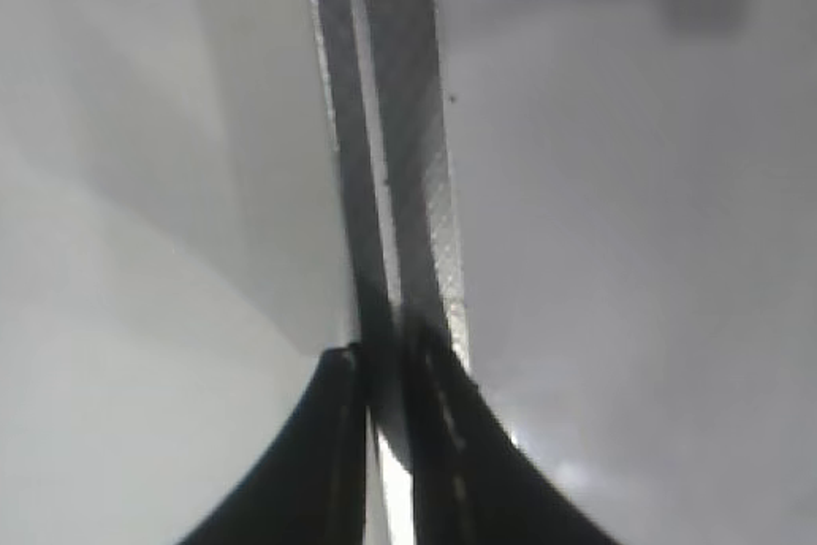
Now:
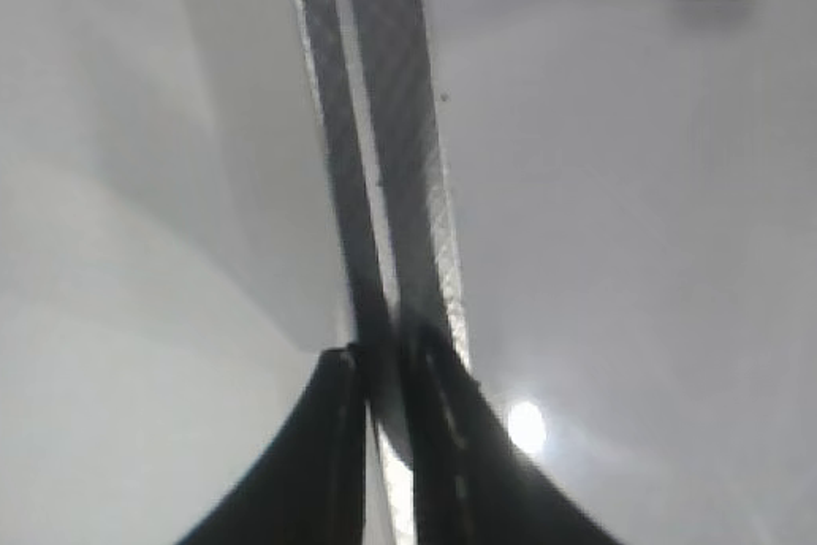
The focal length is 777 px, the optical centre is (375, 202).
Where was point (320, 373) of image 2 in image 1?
on the gripper
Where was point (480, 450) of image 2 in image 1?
on the gripper
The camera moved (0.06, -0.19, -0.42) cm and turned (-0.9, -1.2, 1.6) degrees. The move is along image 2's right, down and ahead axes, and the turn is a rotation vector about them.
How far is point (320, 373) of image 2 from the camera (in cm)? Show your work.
In image 1: it moves with the camera, so can't triangulate
Depth ≈ 10.6 cm
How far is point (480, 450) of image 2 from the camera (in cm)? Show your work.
In image 1: it moves with the camera, so can't triangulate
Depth ≈ 8.7 cm
